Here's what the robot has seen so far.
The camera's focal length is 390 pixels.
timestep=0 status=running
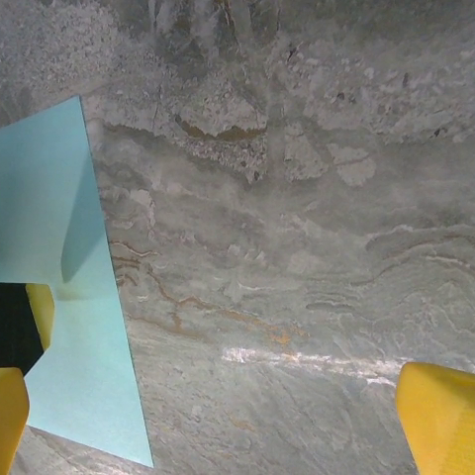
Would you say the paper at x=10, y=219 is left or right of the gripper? left
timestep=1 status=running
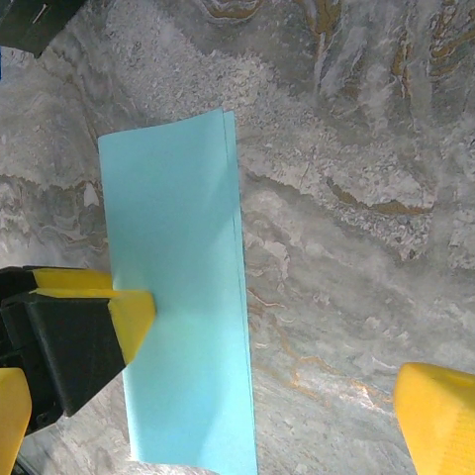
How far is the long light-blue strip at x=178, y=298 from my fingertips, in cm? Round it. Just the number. 13
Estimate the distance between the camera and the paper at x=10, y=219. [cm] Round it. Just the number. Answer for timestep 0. 23
